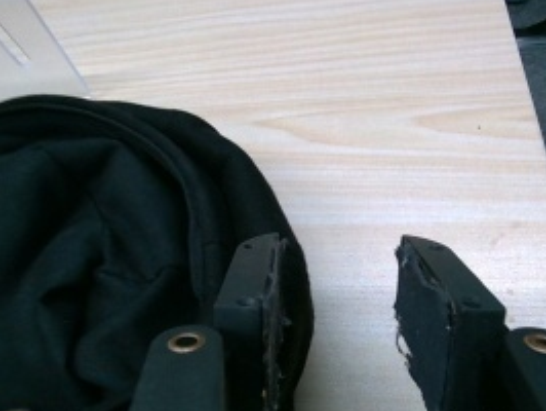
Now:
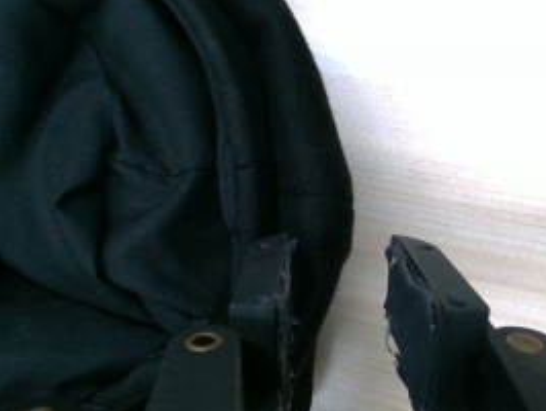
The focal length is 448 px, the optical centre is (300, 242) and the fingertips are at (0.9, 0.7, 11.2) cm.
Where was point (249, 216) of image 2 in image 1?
[215, 280]
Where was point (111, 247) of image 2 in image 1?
[84, 341]
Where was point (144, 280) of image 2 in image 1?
[112, 373]
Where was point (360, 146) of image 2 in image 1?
[321, 274]
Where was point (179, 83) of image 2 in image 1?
[159, 206]
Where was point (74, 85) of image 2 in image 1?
[74, 223]
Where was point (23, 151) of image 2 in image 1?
[17, 278]
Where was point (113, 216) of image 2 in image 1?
[90, 319]
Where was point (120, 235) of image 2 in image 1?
[94, 330]
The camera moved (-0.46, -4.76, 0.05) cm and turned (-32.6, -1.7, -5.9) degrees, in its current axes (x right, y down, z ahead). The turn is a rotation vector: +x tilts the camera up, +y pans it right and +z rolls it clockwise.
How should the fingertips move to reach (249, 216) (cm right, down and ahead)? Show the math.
Match in image 1: (215, 280)
Lens distortion: small
Without the rotation = (215, 280) rotated by (32.6, 1.7, 5.9) degrees = (230, -3)
Disparity in y = -3 − 216 = -219 px
Pixels from centre = -3 − 242 = -245 px
Depth = (focal length × move down − pixels from centre × move ahead) ÷ disparity = (448 × (-4.76) − (-245) × 0.05) ÷ (-219) = (-2132.48 − (-12.25)) ÷ (-219) = -2120.23 ÷ (-219) = 9.7 cm
Right of the camera = (x − centre x) × depth ÷ focal length = (249 − 300) × 9.7 ÷ 448 = -1.1 cm
Down from the camera = (y − centre y) × depth ÷ focal length = (216 − 242) × 9.7 ÷ 448 = -0.6 cm
From the fingertips = (right, down, depth) − fingertips = (-1.1, -0.6, 9.7) − (0.9, 0.7, 11.2) = (-2.0, -1.3, -1.5) cm
Would closing now pinch that exact spot? maybe
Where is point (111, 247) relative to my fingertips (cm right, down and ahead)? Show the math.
Match in image 1: (84, 341)
Lens distortion: small
Without the rotation = (84, 341) rotated by (32.6, 1.7, 5.9) degrees = (94, 55)
Disparity in y = 55 − 247 = -192 px
Pixels from centre = 55 − 242 = -187 px
Depth = (focal length × move down − pixels from centre × move ahead) ÷ disparity = (448 × (-4.76) − (-187) × 0.05) ÷ (-192) = (-2132.48 − (-9.35)) ÷ (-192) = -2123.13 ÷ (-192) = 11.1 cm
Right of the camera = (x − centre x) × depth ÷ focal length = (111 − 300) × 11.1 ÷ 448 = -4.7 cm
Down from the camera = (y − centre y) × depth ÷ focal length = (247 − 242) × 11.1 ÷ 448 = 0.1 cm
From the fingertips = (right, down, depth) − fingertips = (-4.7, 0.1, 11.1) − (0.9, 0.7, 11.2) = (-5.6, -0.6, -0.1) cm
Would closing now pinch that exact spot? no
